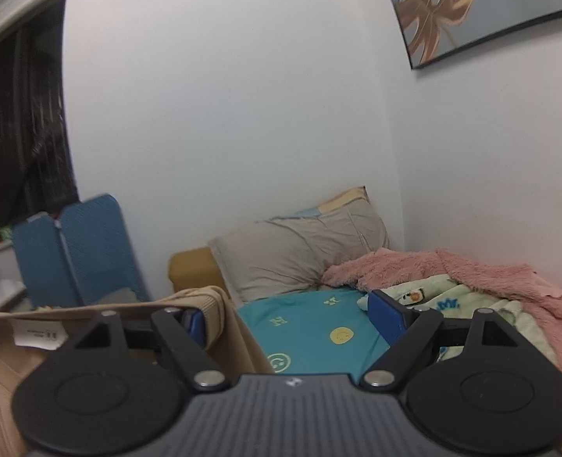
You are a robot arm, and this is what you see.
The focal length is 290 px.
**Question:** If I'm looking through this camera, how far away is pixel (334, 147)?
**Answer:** Approx. 1.192m

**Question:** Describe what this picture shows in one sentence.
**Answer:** Past the dark gripper at the bottom edge, with beige fabric near its left side, a bed with a pillow and crumpled cloths stands against pale walls in a room with blue chair-like backs on the left and part of a framed picture at the upper right.

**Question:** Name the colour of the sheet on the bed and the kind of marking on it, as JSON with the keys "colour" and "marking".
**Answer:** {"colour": "teal", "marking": "pale yellowish printed motifs, some of them round"}

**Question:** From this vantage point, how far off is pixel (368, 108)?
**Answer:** Approx. 1.155m

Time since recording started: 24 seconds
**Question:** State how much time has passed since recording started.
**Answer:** 24 seconds

